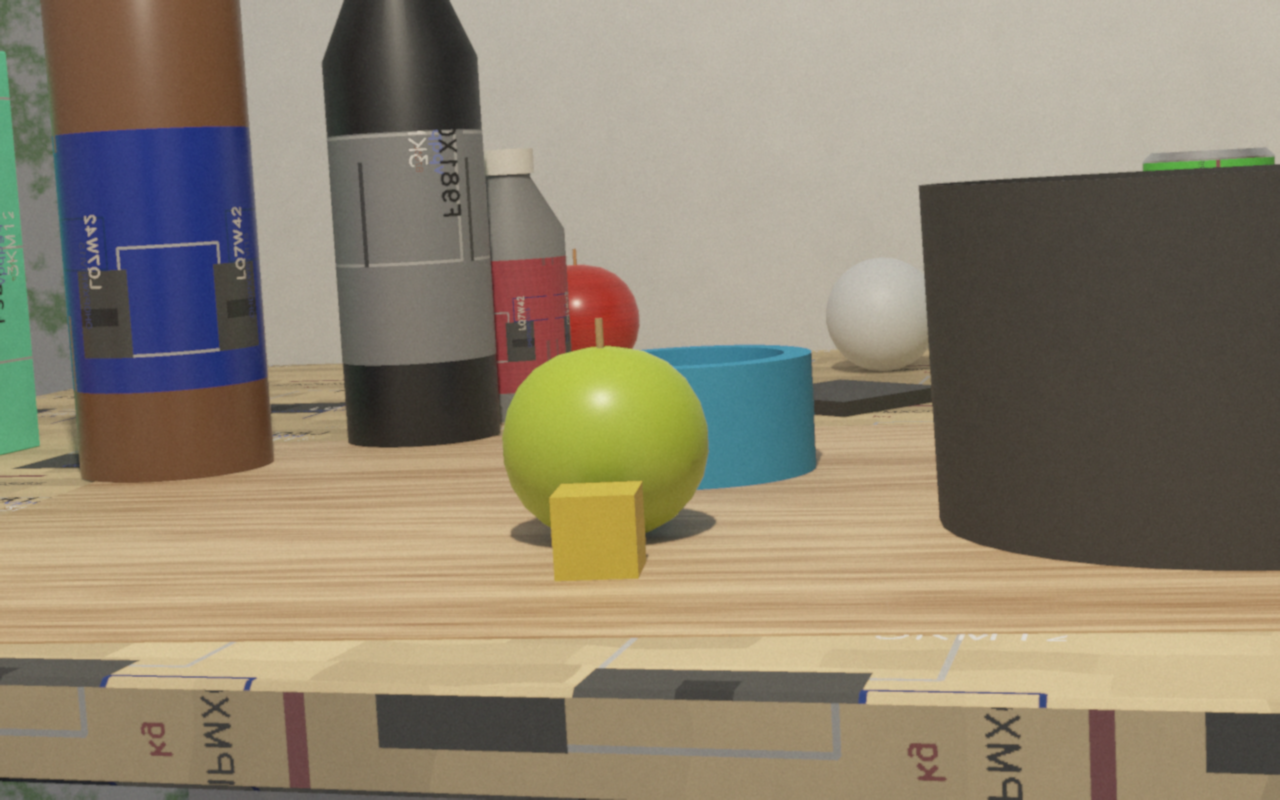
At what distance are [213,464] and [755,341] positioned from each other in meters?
0.55

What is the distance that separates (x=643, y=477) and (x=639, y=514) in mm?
31

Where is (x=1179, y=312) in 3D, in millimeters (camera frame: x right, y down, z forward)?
(155, -25, 561)

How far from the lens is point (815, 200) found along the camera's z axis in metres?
1.32

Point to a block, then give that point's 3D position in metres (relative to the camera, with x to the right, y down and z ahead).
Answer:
[598, 531], at (-0.013, 0.040, 0.600)

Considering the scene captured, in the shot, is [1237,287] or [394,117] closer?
[1237,287]

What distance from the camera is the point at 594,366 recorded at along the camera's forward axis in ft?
2.13

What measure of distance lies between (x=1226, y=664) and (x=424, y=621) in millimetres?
221

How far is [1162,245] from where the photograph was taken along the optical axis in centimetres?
56.0

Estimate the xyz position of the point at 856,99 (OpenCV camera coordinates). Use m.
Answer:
(0.145, -0.201, 1.309)

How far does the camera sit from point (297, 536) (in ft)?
2.32

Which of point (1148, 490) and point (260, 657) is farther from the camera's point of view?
point (1148, 490)

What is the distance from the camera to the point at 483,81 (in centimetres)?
137.7

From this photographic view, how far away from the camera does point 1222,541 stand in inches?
22.30

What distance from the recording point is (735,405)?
0.76 m

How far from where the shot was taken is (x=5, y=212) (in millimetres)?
999

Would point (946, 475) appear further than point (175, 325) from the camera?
No

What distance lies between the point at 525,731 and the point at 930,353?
0.789ft
